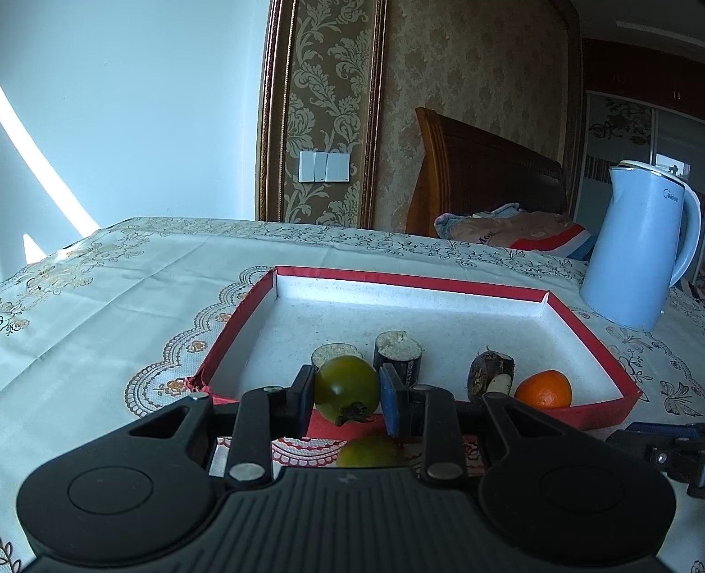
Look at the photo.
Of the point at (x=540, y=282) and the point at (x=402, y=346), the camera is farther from the point at (x=540, y=282).
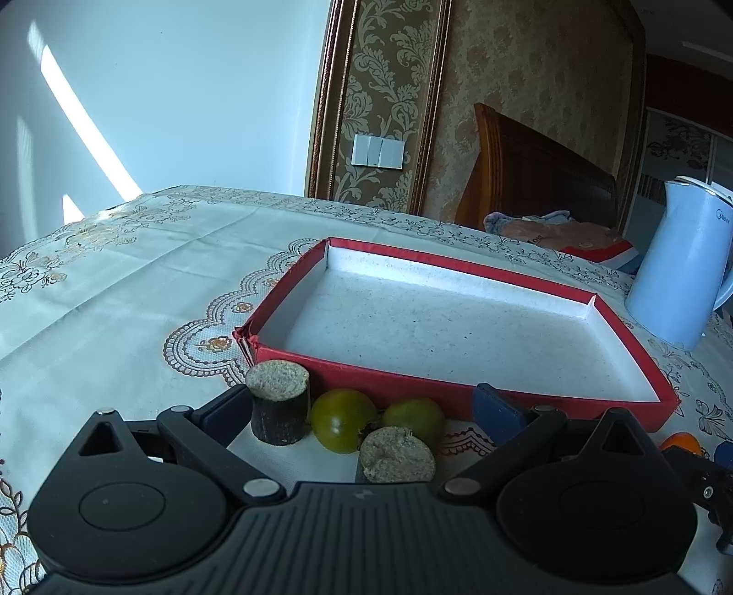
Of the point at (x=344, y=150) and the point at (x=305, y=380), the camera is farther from the point at (x=344, y=150).
